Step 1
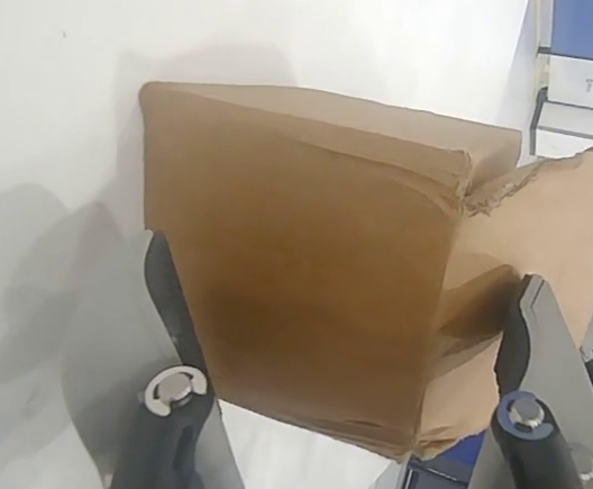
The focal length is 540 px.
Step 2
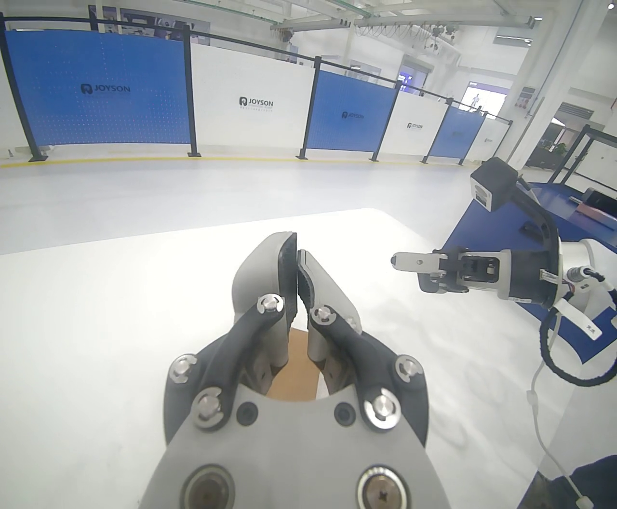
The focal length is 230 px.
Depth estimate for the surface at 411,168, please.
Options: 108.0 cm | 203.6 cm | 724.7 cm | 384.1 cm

384.1 cm

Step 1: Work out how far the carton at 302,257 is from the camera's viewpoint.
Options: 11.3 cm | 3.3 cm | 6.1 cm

11.3 cm

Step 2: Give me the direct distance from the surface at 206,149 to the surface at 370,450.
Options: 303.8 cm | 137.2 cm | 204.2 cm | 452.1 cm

303.8 cm

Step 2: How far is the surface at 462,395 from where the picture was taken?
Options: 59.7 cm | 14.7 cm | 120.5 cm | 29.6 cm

29.6 cm

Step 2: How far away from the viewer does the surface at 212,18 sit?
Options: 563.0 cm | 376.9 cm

376.9 cm

